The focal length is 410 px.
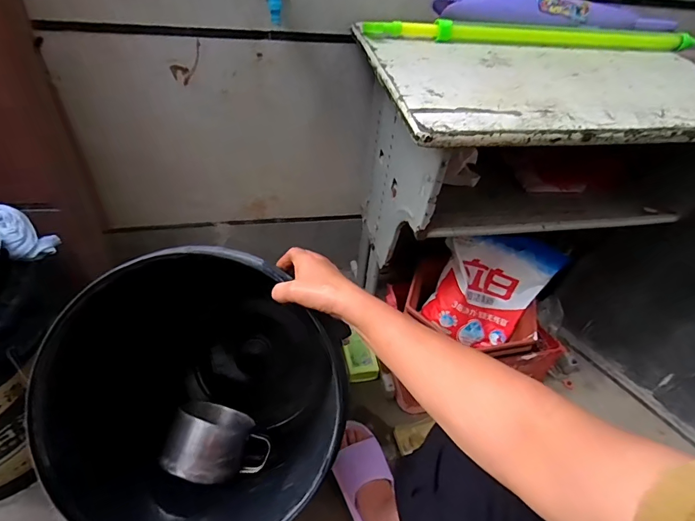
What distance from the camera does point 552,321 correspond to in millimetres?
1065

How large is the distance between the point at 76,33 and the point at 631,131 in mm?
871

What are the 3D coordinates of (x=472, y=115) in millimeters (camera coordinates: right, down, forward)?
(157, -182, 519)

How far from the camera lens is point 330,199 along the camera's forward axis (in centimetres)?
105.6

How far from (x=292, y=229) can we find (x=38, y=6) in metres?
0.638

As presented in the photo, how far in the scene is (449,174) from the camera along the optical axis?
74.0 cm

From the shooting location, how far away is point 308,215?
1073mm

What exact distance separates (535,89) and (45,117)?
850 millimetres

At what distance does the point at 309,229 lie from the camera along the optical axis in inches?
43.12

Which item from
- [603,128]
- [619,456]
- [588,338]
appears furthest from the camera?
[588,338]

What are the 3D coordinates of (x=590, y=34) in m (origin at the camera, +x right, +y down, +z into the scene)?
(0.465, -0.432, 0.792)

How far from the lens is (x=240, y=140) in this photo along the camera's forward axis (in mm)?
900

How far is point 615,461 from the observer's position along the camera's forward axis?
0.276m

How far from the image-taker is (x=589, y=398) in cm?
101.7

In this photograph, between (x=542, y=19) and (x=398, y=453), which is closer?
(x=542, y=19)

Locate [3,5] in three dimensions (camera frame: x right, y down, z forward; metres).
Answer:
(-0.541, -0.401, 0.657)

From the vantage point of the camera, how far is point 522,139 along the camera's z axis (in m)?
0.505

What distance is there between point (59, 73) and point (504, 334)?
3.308 feet

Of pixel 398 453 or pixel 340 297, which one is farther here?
pixel 398 453

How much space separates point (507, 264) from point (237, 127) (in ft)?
2.133

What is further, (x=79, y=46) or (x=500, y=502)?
(x=79, y=46)

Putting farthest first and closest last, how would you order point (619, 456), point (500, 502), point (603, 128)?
1. point (603, 128)
2. point (500, 502)
3. point (619, 456)

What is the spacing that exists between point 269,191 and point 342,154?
7.84 inches
